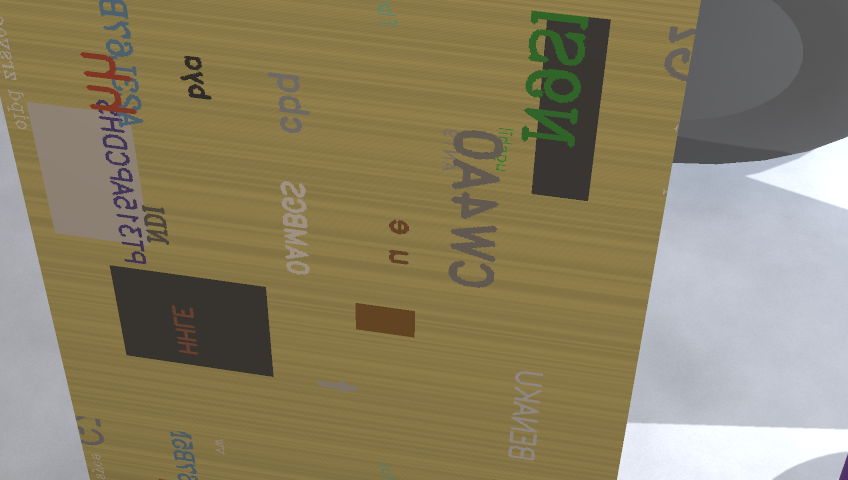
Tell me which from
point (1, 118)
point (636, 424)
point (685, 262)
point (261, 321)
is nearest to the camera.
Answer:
point (261, 321)

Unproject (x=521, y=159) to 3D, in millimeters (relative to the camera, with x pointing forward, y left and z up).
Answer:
(367, -26, 21)

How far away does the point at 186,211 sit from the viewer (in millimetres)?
402

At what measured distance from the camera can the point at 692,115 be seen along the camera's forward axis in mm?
698

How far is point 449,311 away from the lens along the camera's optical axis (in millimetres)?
410

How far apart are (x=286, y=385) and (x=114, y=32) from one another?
0.136 m

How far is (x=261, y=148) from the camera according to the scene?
0.381m

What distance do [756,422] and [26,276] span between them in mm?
317

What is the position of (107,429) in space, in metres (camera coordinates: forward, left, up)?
(0.479, 0.109, -0.065)

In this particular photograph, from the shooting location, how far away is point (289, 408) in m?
0.454

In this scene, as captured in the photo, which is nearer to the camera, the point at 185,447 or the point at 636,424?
the point at 185,447

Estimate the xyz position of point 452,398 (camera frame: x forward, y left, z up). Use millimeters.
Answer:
(436, -9, -50)

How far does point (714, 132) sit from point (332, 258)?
32.7cm

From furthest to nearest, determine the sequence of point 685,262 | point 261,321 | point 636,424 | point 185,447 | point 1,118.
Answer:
point 1,118
point 685,262
point 636,424
point 185,447
point 261,321

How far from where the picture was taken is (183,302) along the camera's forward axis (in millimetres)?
429

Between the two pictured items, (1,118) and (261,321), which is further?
(1,118)

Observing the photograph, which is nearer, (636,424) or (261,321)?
(261,321)

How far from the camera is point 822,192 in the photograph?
66.1cm

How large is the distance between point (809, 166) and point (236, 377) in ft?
1.135

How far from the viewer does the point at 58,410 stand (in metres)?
0.554

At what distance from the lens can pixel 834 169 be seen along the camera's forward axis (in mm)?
674

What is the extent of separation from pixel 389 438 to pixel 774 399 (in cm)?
18.9

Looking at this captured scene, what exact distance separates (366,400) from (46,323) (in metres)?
0.204
